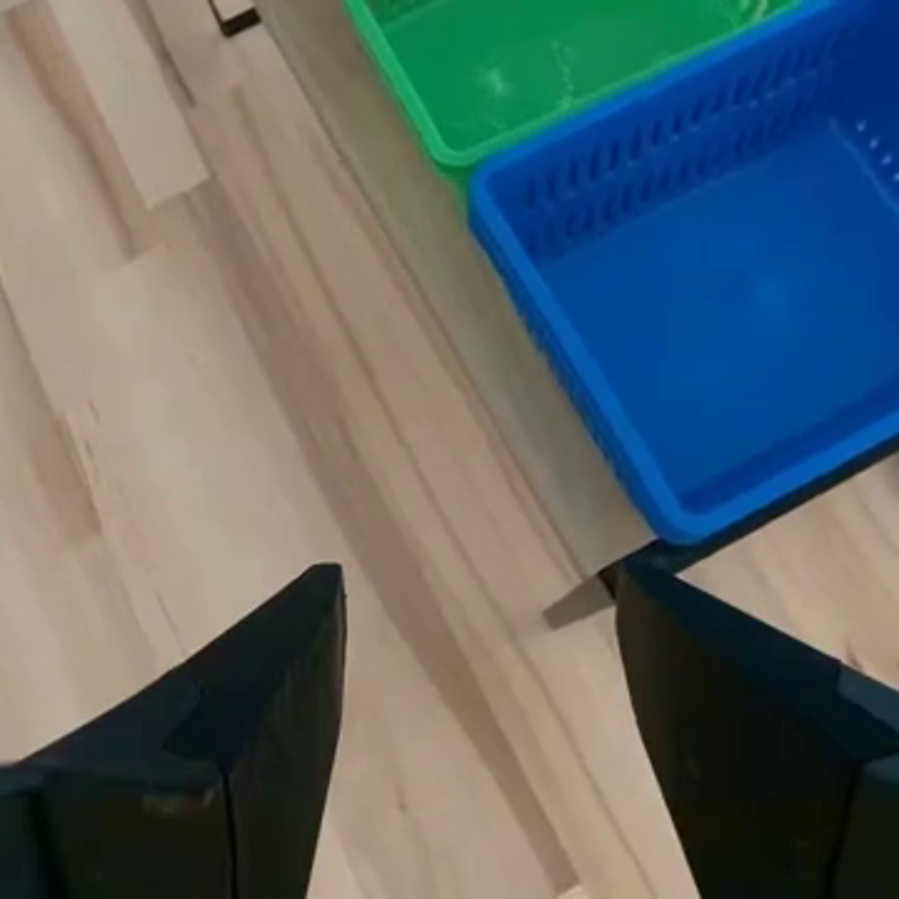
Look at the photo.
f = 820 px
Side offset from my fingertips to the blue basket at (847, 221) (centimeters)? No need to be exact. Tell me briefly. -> Looks like 13 cm to the right.
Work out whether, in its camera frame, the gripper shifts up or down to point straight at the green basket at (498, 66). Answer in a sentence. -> Move up in the image.
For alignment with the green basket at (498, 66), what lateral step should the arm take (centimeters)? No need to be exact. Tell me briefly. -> Just about 2 cm to the right.
